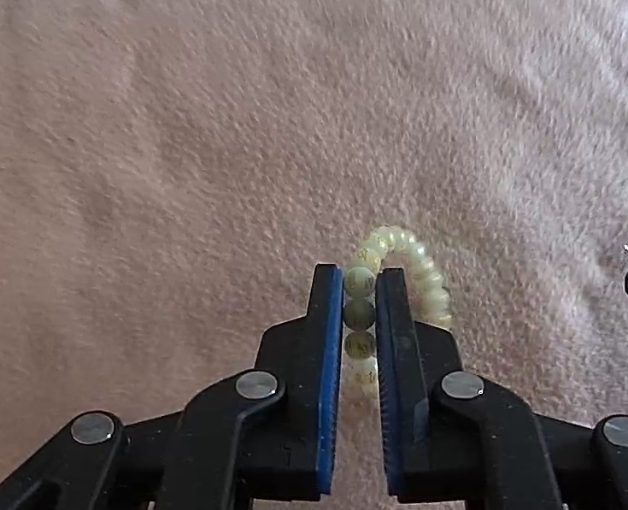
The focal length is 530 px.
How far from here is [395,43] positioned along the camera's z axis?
206 mm

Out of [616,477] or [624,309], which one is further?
[624,309]

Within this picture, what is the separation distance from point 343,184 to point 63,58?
0.123 metres

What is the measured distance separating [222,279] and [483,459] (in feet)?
0.380

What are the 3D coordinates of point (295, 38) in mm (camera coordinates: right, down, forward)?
(-8, -87, 201)

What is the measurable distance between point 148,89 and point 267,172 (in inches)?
2.25

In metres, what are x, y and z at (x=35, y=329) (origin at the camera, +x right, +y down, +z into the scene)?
(-0.091, 0.028, 0.156)

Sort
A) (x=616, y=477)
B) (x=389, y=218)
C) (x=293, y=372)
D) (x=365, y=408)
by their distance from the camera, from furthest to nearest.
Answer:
(x=389, y=218), (x=365, y=408), (x=293, y=372), (x=616, y=477)

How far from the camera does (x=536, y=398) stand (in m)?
0.171

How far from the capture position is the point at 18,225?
0.539ft

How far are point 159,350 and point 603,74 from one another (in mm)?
231

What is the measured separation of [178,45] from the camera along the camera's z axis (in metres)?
0.193

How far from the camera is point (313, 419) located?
0.263 feet

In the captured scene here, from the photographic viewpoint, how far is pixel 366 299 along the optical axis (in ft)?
0.404

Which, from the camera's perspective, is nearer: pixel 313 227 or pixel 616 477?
pixel 616 477

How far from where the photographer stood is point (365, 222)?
0.182m

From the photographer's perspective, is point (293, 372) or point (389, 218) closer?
point (293, 372)

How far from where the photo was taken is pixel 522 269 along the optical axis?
0.605 ft

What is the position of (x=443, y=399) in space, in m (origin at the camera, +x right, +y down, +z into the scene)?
(0.020, 0.024, 0.080)

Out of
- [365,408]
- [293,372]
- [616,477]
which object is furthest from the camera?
[365,408]

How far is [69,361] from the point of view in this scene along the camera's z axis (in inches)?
6.12

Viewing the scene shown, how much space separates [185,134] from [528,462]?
0.157 meters

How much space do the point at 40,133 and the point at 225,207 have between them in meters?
0.077
